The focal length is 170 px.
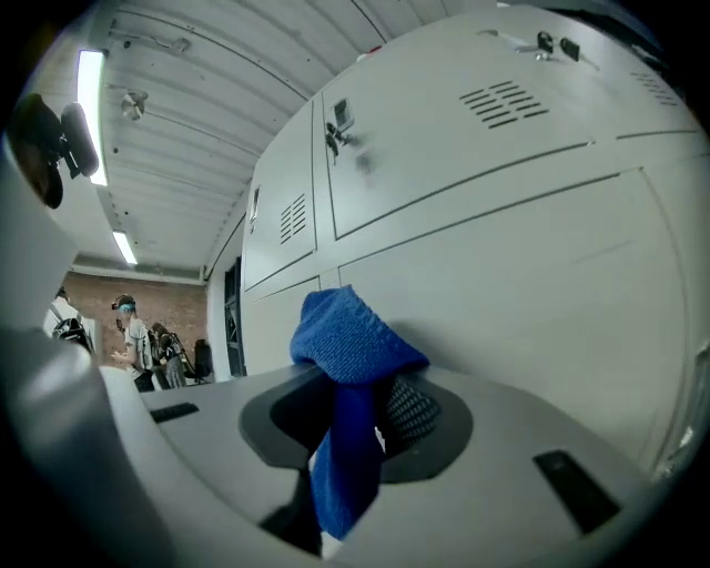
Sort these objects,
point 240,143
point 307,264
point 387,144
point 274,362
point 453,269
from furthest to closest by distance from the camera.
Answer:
point 240,143 → point 274,362 → point 307,264 → point 387,144 → point 453,269

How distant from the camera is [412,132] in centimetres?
13.0

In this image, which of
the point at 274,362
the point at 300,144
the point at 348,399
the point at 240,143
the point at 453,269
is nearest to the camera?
the point at 348,399

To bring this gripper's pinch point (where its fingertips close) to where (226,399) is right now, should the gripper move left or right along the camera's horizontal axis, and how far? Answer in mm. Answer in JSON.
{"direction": "left", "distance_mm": 42}

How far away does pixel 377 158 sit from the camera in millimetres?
152

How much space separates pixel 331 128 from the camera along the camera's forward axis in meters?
0.160

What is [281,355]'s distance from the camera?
220 millimetres

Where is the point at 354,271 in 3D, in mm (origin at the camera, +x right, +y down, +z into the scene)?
(-3, -8, 155)

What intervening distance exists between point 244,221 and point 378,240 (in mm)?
2549

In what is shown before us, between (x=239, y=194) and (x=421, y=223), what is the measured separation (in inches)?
99.05

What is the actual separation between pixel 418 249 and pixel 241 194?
8.263ft

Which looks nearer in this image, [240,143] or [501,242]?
[501,242]

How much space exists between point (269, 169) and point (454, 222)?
451 mm

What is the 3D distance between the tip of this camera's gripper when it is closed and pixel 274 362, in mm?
190

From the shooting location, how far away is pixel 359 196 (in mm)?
161

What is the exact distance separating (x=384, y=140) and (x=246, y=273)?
0.360m

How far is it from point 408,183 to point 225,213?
2.921 m

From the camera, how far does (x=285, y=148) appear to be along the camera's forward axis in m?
0.310

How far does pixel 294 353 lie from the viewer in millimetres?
95

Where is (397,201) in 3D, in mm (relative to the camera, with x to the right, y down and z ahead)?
(35, -68, 135)

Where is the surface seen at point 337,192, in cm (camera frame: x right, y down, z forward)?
(-2.3, -10.2, 18.2)

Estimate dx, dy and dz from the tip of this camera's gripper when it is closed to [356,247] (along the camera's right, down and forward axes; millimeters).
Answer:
(6, -83, 49)

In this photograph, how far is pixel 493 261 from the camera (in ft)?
0.293

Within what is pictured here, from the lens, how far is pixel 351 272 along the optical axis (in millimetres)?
157

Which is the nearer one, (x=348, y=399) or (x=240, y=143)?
(x=348, y=399)

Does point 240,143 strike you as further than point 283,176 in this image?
Yes

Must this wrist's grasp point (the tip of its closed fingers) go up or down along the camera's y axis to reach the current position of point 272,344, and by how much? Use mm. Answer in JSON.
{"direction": "down", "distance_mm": 48}
